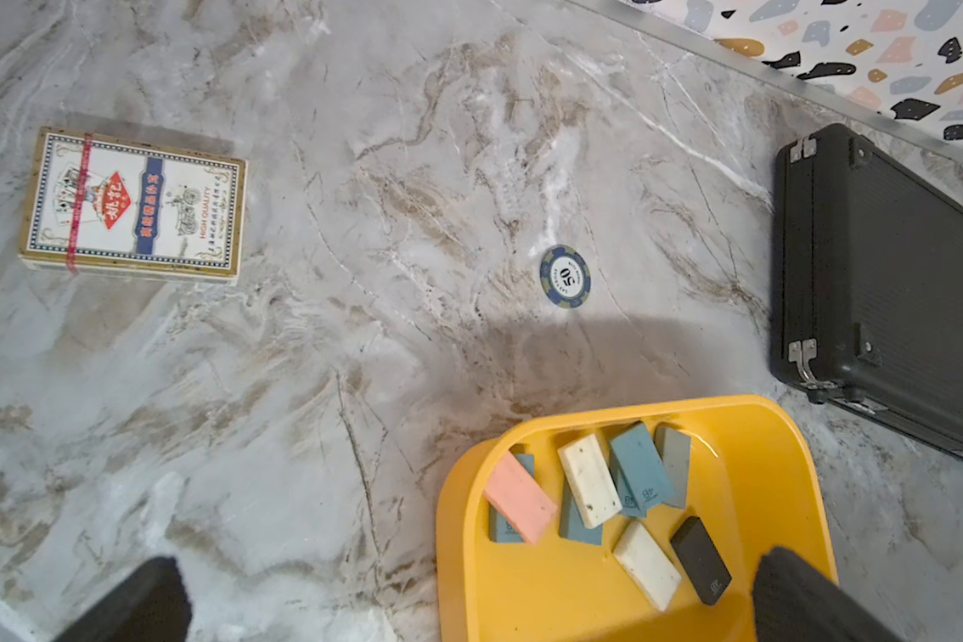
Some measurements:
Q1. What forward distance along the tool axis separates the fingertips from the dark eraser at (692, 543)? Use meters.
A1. Approx. 0.189 meters

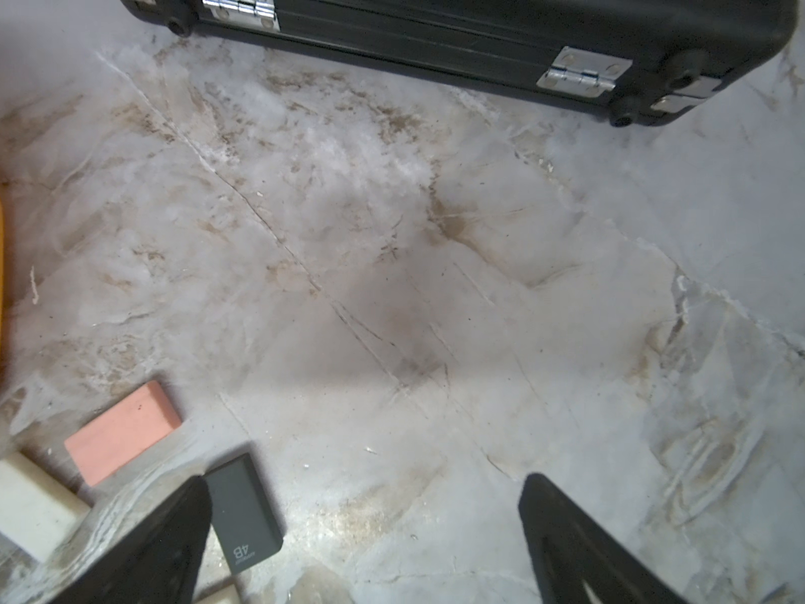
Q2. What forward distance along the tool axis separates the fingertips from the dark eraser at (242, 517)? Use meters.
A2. Approx. 0.037 meters

